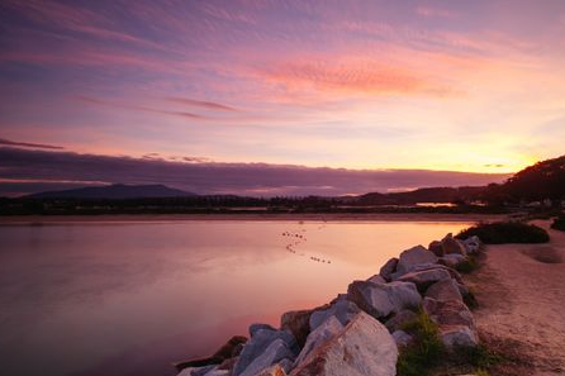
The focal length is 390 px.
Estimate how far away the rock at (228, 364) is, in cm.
697.7
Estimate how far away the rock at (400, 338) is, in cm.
572.7
